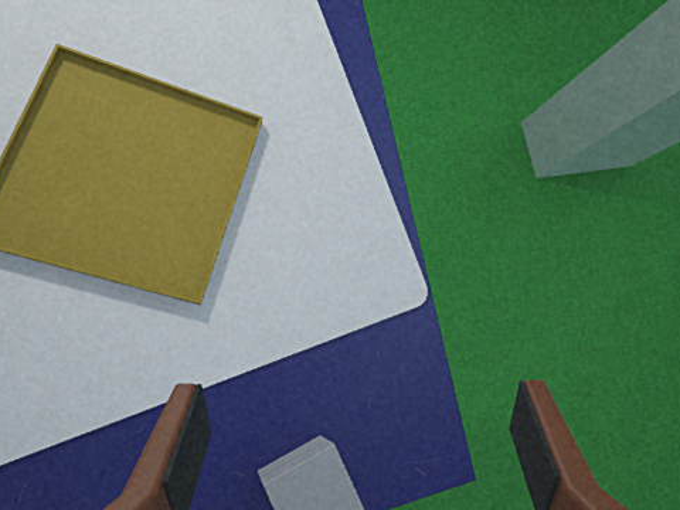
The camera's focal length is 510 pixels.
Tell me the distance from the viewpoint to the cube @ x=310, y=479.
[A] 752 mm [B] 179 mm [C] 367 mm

C

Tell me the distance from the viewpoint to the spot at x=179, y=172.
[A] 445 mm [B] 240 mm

A

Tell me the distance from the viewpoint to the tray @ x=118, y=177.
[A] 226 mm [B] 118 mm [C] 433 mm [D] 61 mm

C

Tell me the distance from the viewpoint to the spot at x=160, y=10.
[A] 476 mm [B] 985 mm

A

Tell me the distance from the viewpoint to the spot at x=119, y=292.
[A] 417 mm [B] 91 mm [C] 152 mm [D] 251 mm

A

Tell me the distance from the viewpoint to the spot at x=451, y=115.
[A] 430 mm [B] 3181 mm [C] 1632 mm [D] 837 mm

C

